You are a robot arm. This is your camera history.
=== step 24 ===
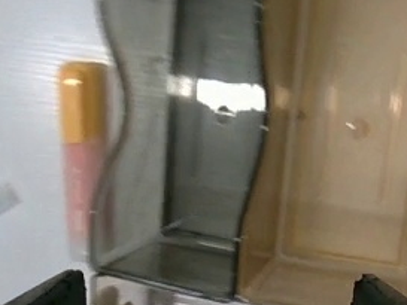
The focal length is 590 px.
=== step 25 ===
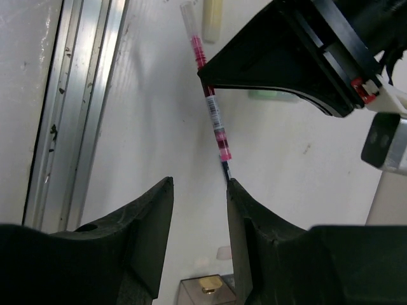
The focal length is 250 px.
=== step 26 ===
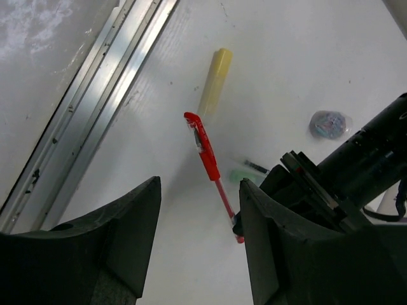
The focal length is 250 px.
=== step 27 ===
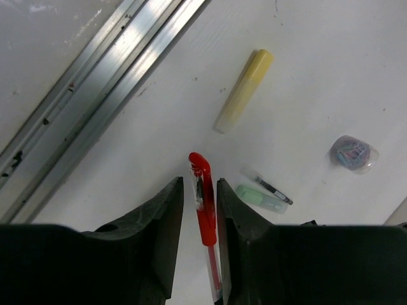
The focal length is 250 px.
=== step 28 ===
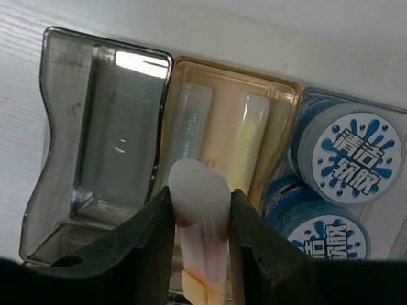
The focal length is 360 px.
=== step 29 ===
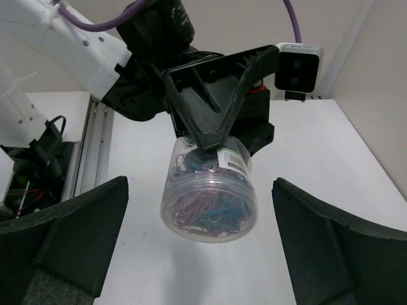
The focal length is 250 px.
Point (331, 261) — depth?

Approximately 3.1 inches.

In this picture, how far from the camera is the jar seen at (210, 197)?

I'd say 5.4 inches.

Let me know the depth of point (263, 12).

I'd estimate 24.7 inches.

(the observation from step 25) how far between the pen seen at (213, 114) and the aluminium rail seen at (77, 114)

7.5 inches or so.

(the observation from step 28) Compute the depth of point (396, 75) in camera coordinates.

The depth is 10.9 inches.

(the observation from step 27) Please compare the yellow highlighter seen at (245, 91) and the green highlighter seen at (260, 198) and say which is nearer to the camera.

The yellow highlighter is nearer the lens.

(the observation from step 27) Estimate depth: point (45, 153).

It's roughly 10.6 inches from the lens.

